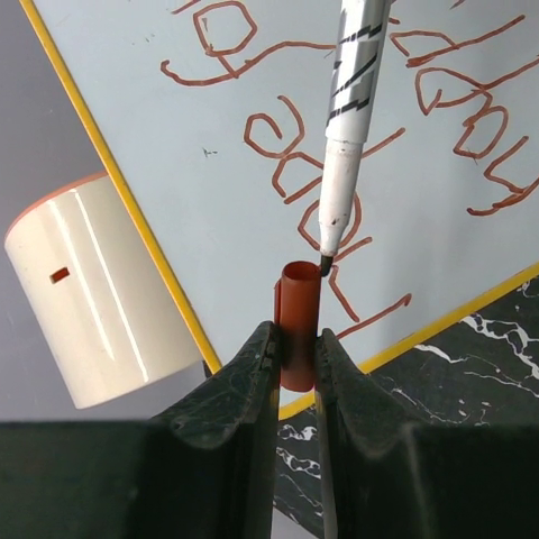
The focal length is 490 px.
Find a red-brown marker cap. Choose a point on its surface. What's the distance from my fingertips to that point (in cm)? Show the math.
Where the fingertips would meet: pixel (296, 332), depth ~ 14.9 cm
Red-brown marker cap: pixel (298, 285), depth ~ 12.8 cm
Ahead = object depth - fingertip depth = 12.8 - 14.9 = -2.1 cm
Right of the fingertips ~ 0.1 cm
Down from the fingertips ~ -1.5 cm
Straight-line distance = sqrt(ahead**2 + right**2 + down**2) = sqrt((-2.1)**2 + 0.1**2 + (-1.5)**2) = 2.6 cm
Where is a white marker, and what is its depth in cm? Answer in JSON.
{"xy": [338, 208], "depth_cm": 11.6}
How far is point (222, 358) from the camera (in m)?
0.24
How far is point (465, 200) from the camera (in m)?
0.25
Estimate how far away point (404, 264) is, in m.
0.25
